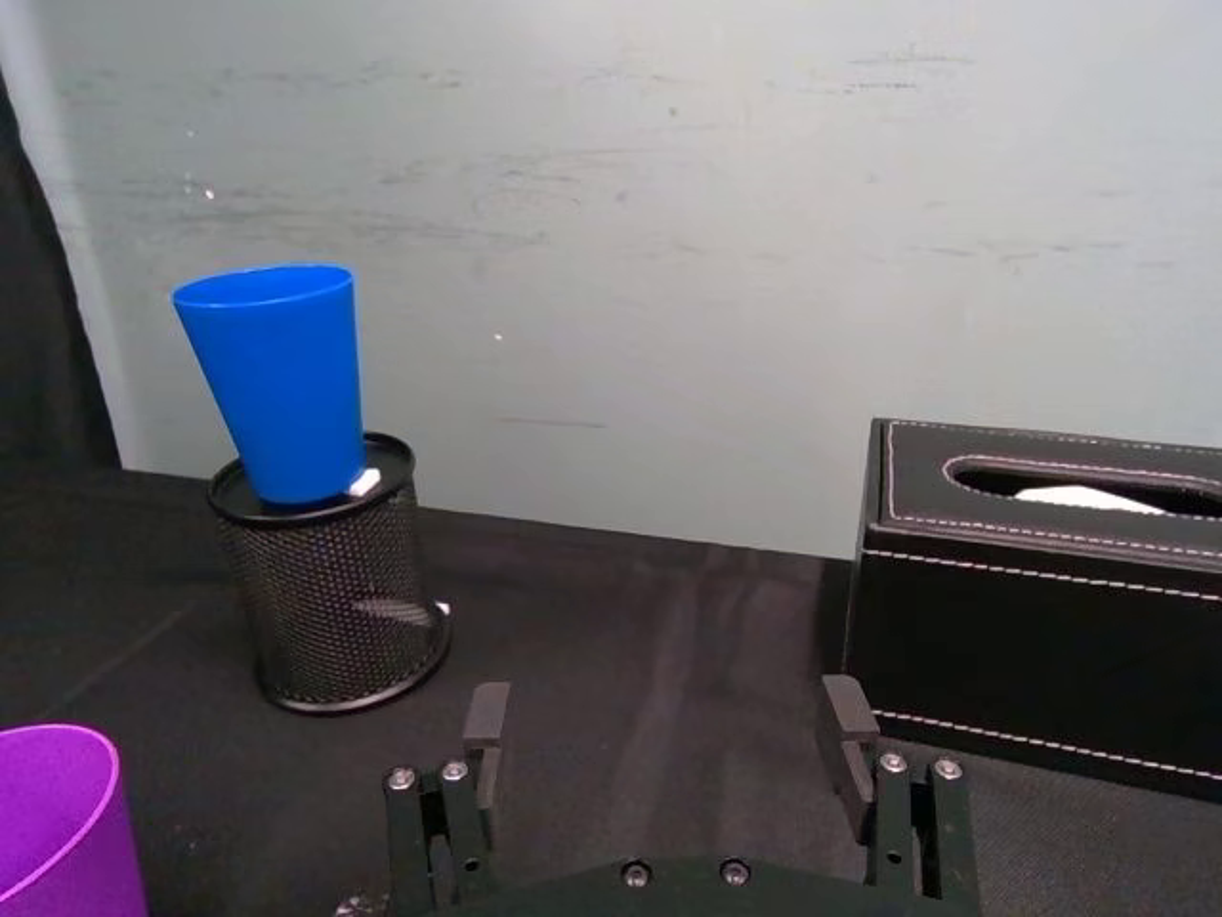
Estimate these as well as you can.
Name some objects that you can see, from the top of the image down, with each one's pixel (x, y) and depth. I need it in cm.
1. blue plastic cup: [275, 346]; 25.5 cm
2. black mesh pen holder: [340, 612]; 30.1 cm
3. black tissue box: [980, 618]; 27.0 cm

